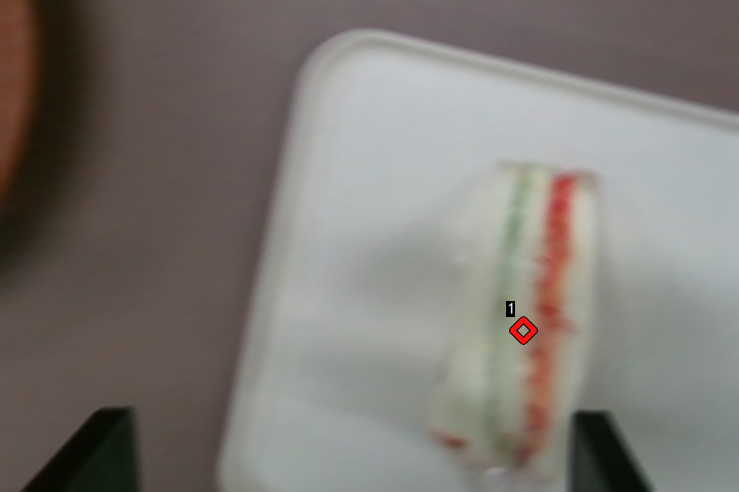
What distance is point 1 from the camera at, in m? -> 0.343
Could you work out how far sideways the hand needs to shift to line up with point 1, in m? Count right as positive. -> +0.063
